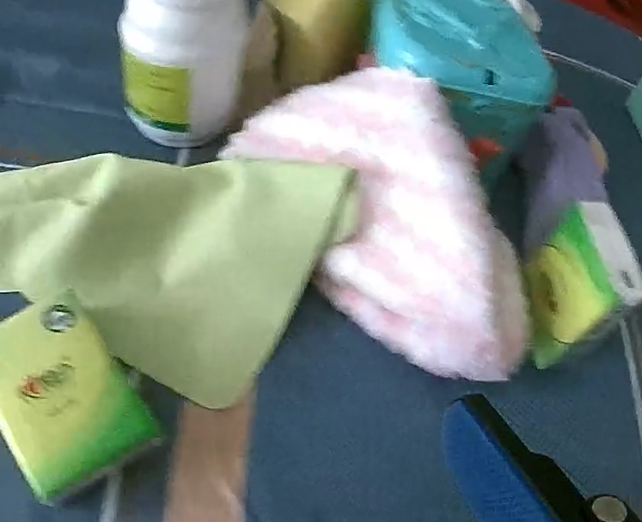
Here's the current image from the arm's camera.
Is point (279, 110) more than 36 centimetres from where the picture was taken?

No.

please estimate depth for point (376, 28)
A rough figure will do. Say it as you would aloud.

Twenty-two centimetres.

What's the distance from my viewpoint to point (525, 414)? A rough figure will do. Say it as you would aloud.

Twenty-one centimetres.

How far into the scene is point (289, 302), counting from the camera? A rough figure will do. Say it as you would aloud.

Twenty centimetres.

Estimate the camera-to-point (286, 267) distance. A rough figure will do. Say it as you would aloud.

Twenty centimetres.

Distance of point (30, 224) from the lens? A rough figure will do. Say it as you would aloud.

Nineteen centimetres.

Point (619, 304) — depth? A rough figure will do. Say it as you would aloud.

Eighteen centimetres.

